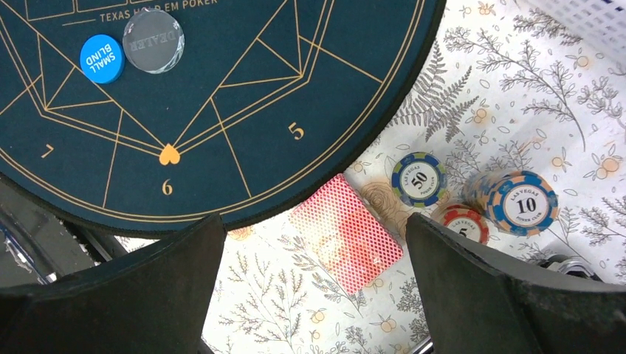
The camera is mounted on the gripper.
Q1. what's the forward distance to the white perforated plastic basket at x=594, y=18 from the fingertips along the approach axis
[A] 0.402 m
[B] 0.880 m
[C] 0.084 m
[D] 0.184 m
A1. D

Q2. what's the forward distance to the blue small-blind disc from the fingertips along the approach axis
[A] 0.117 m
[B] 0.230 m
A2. B

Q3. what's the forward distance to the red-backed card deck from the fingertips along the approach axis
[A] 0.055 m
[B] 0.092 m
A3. A

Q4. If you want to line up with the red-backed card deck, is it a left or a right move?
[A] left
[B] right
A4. B

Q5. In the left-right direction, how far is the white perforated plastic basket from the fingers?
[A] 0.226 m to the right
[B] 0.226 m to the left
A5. A

